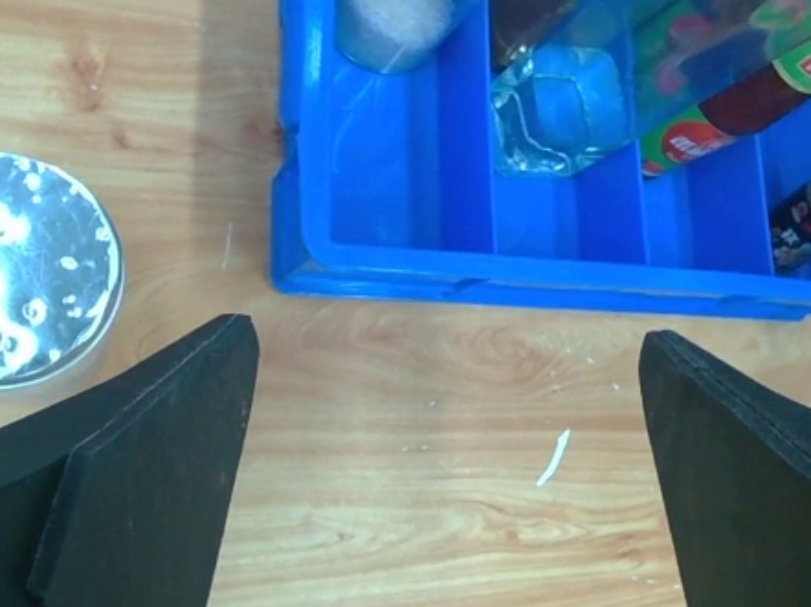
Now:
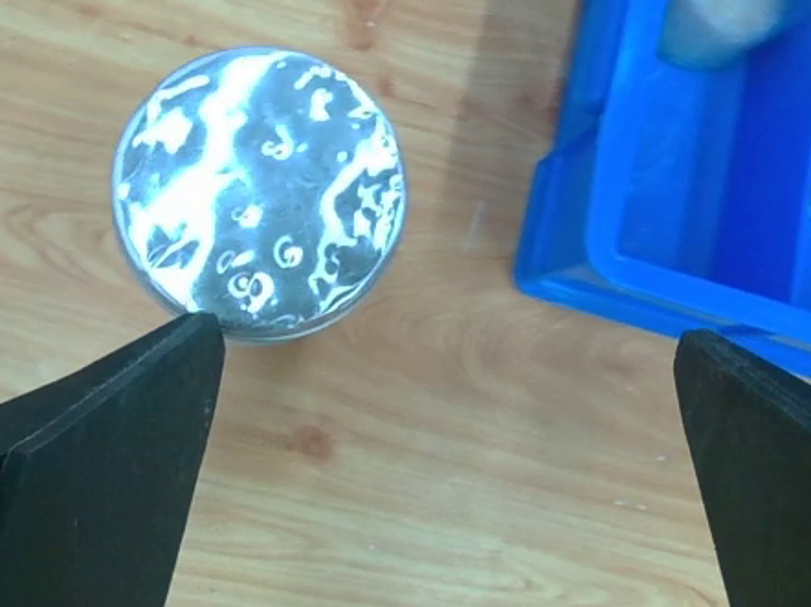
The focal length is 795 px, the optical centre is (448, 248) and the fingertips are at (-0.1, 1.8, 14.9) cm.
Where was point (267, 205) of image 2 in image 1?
[2, 277]
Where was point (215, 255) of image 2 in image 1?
out of view
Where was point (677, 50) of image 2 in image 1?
[374, 61]
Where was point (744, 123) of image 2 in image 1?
[443, 111]
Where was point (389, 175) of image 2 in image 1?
[100, 230]
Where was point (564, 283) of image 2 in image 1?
[308, 276]
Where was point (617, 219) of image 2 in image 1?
[328, 215]
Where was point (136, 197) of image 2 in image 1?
out of view
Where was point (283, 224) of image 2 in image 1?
[20, 289]
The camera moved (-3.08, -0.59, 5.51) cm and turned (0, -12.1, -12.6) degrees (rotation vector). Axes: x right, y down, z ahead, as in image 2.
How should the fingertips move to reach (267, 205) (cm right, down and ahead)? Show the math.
In image 1: (2, 277)
Lens distortion: too large to triangulate
Depth by eye ≈ 15.1 cm
Right of the camera = (x - centre x) * depth / focal length = (267 - 448) * 15.1 / 795 = -3.4 cm
Down from the camera = (y - centre y) * depth / focal length = (205 - 248) * 15.1 / 795 = -0.8 cm
From the fingertips = (right, down, depth) - fingertips = (-3.4, -0.8, 15.1) - (-0.1, 1.8, 14.9) = (-3.3, -2.6, 0.2) cm
Would closing now pinch that exact spot? no
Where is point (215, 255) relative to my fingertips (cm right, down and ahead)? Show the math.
In image 1: out of view, so can't triangulate
Depth by eye ≈ 14.8 cm
Right of the camera = (x - centre x) * depth / focal length = (215 - 448) * 14.8 / 795 = -4.3 cm
Down from the camera = (y - centre y) * depth / focal length = (255 - 248) * 14.8 / 795 = 0.1 cm
From the fingertips = (right, down, depth) - fingertips = (-4.3, 0.1, 14.8) - (-0.1, 1.8, 14.9) = (-4.2, -1.7, -0.1) cm
Would closing now pinch that exact spot? maybe
